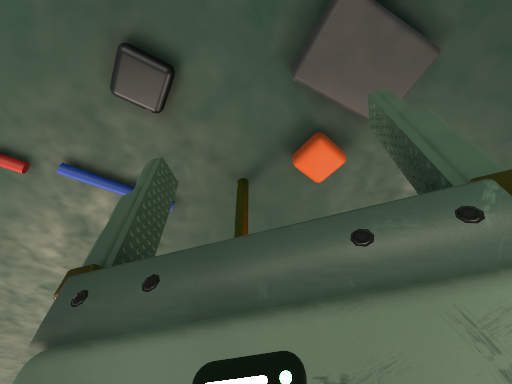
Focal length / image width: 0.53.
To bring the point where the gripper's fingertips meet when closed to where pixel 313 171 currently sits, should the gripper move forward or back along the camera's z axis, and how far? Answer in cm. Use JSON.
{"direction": "forward", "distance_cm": 20.0}

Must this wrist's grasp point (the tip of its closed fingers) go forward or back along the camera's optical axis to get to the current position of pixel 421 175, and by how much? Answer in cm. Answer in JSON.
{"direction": "back", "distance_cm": 5.5}

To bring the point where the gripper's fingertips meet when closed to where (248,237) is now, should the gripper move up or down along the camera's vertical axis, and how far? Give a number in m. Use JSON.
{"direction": "down", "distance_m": 0.038}

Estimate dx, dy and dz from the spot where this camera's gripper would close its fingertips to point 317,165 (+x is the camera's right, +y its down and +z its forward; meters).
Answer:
(0.073, -0.006, 0.194)

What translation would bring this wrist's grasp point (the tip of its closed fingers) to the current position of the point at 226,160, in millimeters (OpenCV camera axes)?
(-43, -15, 217)

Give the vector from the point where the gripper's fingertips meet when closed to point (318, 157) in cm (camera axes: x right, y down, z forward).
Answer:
(7.2, -1.5, 18.7)

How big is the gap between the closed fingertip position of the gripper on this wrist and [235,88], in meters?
0.184

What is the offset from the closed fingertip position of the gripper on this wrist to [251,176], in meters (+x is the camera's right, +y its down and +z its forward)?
(-0.010, 0.005, 0.234)

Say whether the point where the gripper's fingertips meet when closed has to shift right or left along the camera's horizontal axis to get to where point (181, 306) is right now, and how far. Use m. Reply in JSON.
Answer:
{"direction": "left", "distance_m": 0.020}

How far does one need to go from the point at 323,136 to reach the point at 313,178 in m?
0.057

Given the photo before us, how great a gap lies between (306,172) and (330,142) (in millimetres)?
47

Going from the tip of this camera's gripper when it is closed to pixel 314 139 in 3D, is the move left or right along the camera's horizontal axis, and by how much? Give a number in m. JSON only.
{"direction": "right", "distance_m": 0.066}

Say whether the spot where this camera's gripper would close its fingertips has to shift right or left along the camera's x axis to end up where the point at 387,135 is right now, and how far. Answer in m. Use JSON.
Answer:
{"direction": "right", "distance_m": 0.053}

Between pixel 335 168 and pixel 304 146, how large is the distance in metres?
0.048

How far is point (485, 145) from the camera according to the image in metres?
0.359

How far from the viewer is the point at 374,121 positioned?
0.435 ft

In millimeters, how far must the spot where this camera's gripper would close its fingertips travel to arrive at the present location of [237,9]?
186

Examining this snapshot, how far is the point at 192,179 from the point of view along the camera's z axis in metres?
0.386

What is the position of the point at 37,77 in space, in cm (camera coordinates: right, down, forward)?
(-23.5, -12.3, 29.8)

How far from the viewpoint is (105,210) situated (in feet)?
1.377
